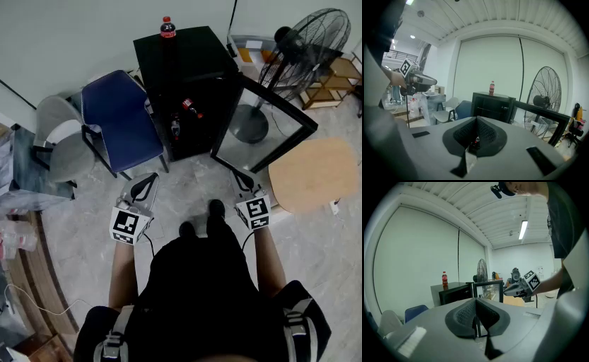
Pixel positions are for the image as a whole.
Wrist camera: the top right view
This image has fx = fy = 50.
**What is the distance between the bottle at <491, 88> and the point at <518, 64>, measured point to point, in metres? Digits only.**
0.911

**What is the distance between the point at <523, 71> and the point at <451, 84>, measured point to point, in metres? Digits only.**
1.794

**What is the distance between the point at <518, 121> and the point at <456, 104>, measured point to point, in metres? Digits only.**
1.236

**What is the distance between the point at <494, 82> and the point at <461, 78>, measured point to point, in metres? Digits only.**
0.841

**Give the depth of the bottle at <491, 88> relative to the camera. Measure in metres. Digits only.**
0.637

